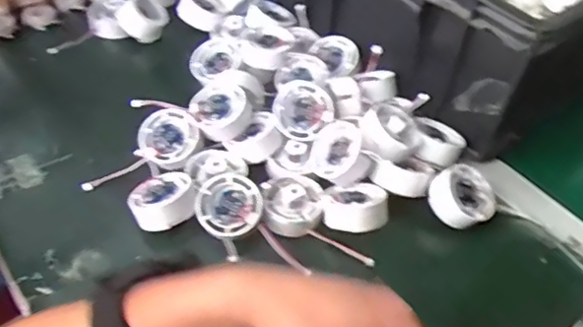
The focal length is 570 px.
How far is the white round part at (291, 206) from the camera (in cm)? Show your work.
Edge pixels: (264, 207), (322, 207)
True span ≈ 5.3 cm
Span in pixels = 322 - 264 = 58 px
Depth = focal length · true span / span in pixels = 570 · 5.3 / 58 = 52.1 cm
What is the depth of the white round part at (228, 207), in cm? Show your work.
Edge pixels: (194, 206), (263, 206)
True span ≈ 6.0 cm
Span in pixels = 263 - 194 = 69 px
Depth = focal length · true span / span in pixels = 570 · 6.0 / 69 = 49.6 cm
